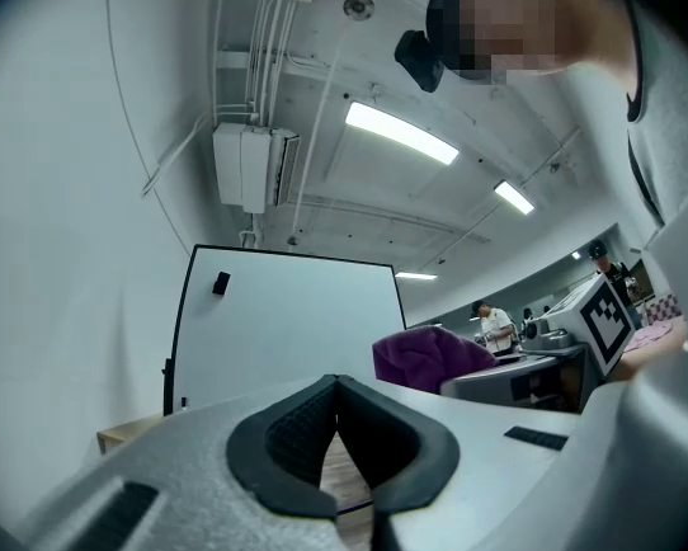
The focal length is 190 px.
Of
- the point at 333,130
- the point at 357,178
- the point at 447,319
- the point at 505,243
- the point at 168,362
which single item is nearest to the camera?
the point at 168,362

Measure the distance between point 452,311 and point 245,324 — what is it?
18.720ft

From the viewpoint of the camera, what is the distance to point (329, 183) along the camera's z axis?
2.534m

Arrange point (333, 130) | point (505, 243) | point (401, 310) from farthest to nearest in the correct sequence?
point (505, 243), point (333, 130), point (401, 310)

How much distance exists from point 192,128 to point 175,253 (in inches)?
41.87

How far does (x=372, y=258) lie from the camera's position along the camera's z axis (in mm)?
4650

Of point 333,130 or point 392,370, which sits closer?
point 392,370

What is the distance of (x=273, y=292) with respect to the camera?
890mm

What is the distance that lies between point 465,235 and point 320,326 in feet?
12.024

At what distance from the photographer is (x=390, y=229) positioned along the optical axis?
3.675 meters

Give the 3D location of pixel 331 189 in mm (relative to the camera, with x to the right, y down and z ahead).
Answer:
(-165, -1240, 2636)

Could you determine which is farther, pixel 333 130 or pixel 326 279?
pixel 333 130

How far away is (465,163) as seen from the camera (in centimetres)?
229.5

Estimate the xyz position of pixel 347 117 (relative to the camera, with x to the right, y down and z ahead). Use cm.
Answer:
(4.0, -125.4, 127.6)

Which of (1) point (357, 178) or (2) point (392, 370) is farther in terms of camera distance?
(1) point (357, 178)

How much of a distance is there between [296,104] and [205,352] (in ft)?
7.374

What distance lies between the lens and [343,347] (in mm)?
897

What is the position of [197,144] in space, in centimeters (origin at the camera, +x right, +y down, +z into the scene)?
(-141.4, -130.9, 136.6)

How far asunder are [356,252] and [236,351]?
12.456 feet

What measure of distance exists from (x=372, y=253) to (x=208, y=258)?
3894mm

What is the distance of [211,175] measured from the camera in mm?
1827

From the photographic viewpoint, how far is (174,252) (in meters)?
1.251

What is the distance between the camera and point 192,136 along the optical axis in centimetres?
104.3
